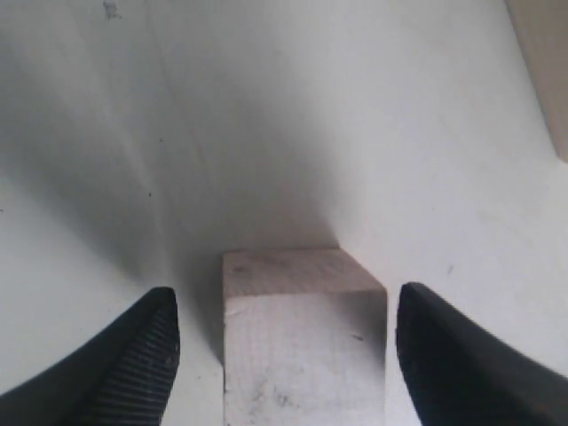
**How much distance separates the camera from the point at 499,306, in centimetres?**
15.1cm

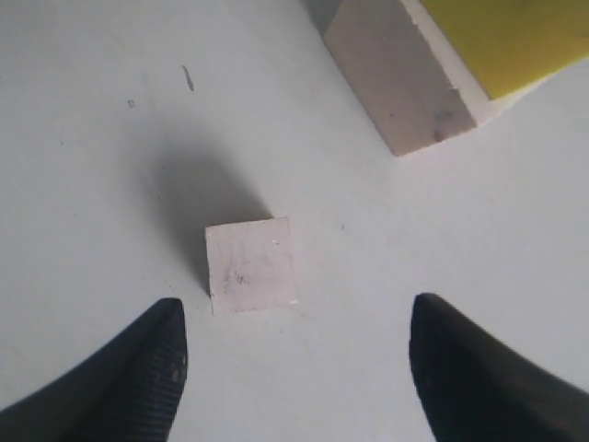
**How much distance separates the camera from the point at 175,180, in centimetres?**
23.7cm

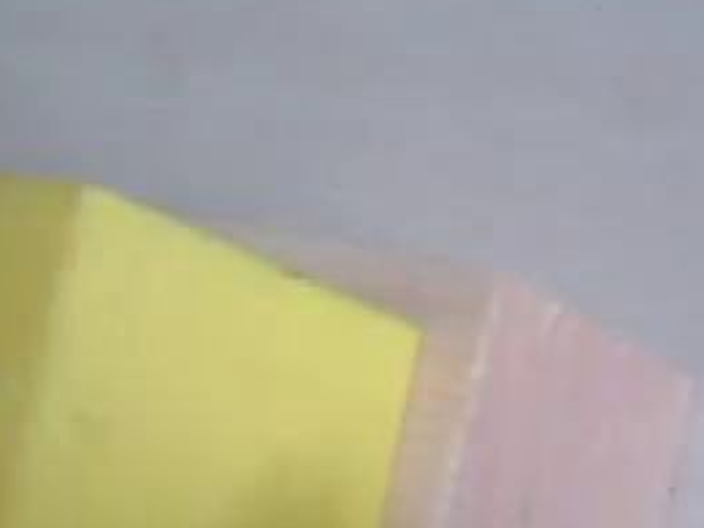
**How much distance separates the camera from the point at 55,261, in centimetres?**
11.9cm

